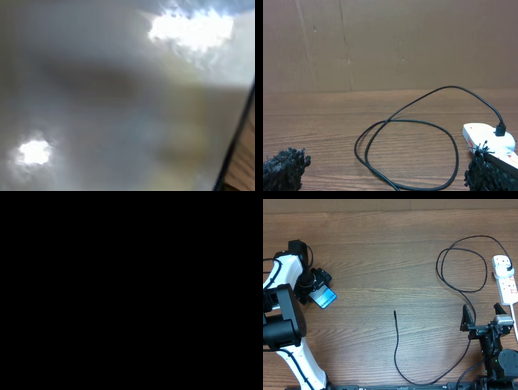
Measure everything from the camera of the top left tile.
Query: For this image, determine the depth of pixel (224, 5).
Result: 6.7 cm from the camera.
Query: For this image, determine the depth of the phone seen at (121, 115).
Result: 7.5 cm from the camera.
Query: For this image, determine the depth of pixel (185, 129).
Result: 8.1 cm from the camera.
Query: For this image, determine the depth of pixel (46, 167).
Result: 8.0 cm from the camera.
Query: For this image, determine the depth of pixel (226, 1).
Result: 6.7 cm from the camera.
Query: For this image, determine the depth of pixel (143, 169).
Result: 8.4 cm from the camera.
